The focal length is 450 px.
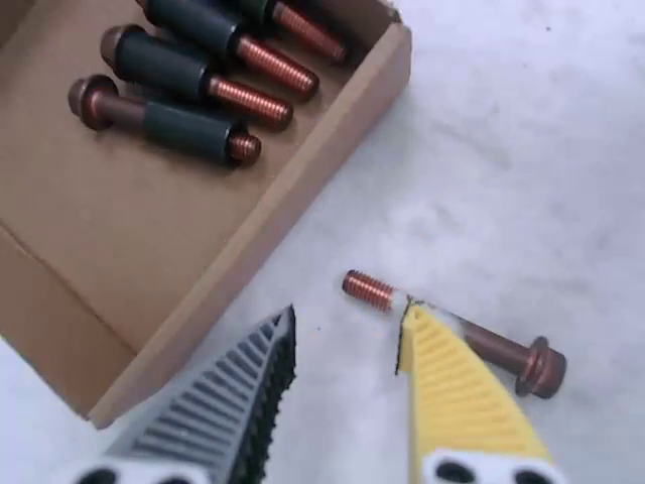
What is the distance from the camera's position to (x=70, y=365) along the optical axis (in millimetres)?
150

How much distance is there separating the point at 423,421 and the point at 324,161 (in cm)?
8.3

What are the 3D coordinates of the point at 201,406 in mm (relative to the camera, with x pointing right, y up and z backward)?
(-25, -34, -93)

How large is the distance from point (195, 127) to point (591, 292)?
0.149m

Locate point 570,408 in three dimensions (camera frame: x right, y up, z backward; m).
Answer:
(0.084, -0.057, -0.156)

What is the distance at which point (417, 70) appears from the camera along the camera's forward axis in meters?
0.166

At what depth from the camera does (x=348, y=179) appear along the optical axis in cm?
17.0

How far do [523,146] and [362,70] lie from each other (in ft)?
0.224

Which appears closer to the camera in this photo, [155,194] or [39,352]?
[39,352]

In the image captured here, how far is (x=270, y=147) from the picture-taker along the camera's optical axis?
0.572ft

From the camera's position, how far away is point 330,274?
17.2 cm

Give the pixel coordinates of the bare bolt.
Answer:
(474, 343)

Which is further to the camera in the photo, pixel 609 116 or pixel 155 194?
pixel 155 194

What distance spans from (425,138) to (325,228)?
0.162 ft

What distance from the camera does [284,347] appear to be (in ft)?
0.389

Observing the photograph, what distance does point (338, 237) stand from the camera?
171 millimetres

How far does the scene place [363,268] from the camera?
0.557 ft
